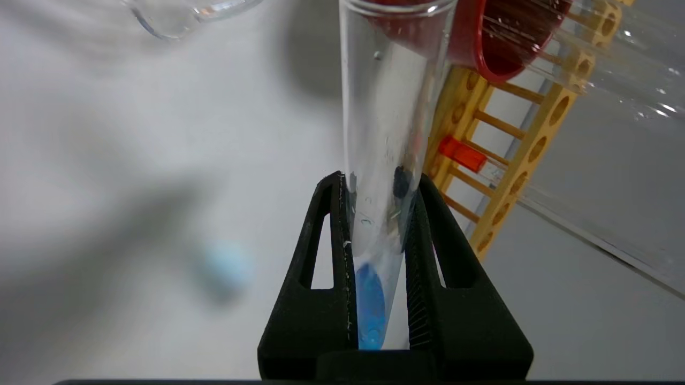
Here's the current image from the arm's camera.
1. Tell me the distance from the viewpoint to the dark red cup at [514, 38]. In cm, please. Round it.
The depth is 16cm.
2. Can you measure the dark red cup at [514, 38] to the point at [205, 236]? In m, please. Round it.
0.19m or so.
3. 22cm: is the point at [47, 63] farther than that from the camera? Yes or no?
no
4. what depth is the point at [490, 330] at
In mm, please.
78mm.
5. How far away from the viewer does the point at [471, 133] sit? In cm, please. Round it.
I'd estimate 34cm.
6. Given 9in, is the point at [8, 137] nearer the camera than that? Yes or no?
yes
